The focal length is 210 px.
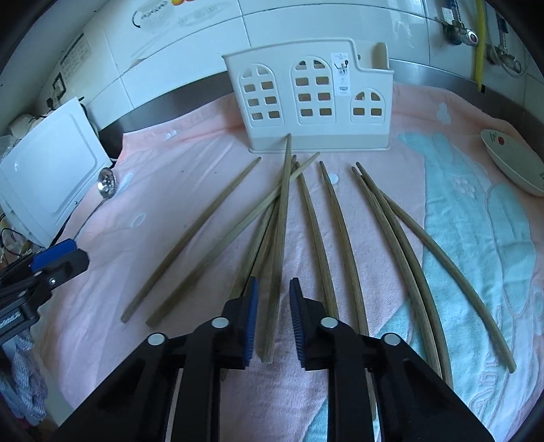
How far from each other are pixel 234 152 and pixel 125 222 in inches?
7.22

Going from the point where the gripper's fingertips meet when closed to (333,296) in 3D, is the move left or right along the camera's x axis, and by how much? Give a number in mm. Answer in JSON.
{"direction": "right", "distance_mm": 39}

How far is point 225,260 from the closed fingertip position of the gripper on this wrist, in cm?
5.4

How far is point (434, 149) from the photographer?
0.21 metres

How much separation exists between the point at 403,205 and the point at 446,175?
0.10 meters

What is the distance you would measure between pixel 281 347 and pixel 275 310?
25 millimetres

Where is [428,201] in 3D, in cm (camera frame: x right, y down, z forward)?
(15.2, -2.9, 16.0)

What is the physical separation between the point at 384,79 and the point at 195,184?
261 millimetres

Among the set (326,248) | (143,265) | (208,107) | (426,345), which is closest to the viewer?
(426,345)

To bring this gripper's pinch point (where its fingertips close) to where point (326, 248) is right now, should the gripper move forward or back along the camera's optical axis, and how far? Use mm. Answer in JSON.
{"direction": "forward", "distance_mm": 24}

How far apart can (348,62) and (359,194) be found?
0.469 ft

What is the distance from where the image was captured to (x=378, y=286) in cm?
12.5

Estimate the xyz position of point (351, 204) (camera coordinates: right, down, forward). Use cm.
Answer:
(7.1, -2.4, 17.8)

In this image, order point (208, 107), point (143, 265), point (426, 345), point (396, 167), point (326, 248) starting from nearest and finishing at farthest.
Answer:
1. point (426, 345)
2. point (326, 248)
3. point (143, 265)
4. point (396, 167)
5. point (208, 107)

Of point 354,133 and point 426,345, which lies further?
point 354,133

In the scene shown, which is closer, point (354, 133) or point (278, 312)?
point (278, 312)

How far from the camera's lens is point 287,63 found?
6.56 inches

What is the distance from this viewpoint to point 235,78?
0.19 metres

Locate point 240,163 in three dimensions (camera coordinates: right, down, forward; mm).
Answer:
(-40, -88, 259)

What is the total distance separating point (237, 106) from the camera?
1.044ft

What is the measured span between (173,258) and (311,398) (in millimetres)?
158

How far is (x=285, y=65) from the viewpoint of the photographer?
0.17m

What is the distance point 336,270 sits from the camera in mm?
140

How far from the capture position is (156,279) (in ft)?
0.54

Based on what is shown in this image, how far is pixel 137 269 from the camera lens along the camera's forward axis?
17.7cm

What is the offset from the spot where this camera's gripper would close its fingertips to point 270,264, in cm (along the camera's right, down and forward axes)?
(-0.2, -1.2, 2.5)

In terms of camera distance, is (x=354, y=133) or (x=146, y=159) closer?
(x=354, y=133)
